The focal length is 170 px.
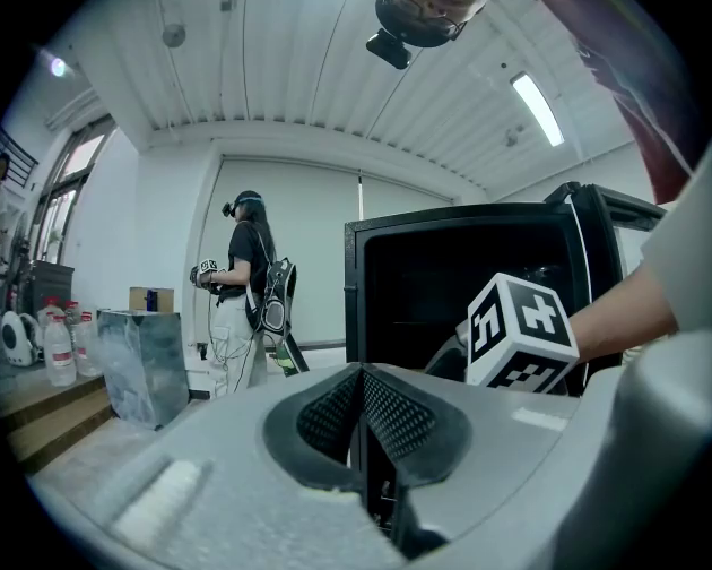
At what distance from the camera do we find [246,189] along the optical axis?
1.573 metres

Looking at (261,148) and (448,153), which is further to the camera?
(448,153)

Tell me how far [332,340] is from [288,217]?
1436mm

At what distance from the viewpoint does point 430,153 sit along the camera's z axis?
78.55 inches

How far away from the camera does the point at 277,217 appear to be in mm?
1685

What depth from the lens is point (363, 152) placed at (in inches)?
70.76

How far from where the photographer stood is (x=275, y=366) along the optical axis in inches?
52.99

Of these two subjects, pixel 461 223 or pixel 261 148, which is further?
pixel 261 148

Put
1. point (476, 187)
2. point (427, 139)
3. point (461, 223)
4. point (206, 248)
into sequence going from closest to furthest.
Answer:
point (461, 223) → point (206, 248) → point (427, 139) → point (476, 187)

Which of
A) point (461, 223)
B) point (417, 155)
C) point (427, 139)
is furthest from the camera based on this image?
point (417, 155)

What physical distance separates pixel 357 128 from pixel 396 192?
3.299 ft

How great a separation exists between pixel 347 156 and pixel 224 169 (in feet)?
4.938

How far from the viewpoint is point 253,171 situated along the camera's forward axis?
5.251 feet

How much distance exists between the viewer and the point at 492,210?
0.188 m

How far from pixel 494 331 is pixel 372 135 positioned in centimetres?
256.6

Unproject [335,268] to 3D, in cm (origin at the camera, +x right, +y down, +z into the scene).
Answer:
(-23.1, -18.2, 187.1)

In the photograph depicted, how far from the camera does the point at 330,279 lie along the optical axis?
1.846 m

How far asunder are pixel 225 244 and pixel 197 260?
1.089 ft

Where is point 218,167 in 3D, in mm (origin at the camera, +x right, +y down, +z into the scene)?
(-1619, -1377, 1439)

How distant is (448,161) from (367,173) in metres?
1.318

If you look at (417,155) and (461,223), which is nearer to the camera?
(461,223)

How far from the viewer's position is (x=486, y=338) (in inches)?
4.87

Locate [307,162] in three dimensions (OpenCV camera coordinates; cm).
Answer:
(-59.9, -153.3, 181.3)
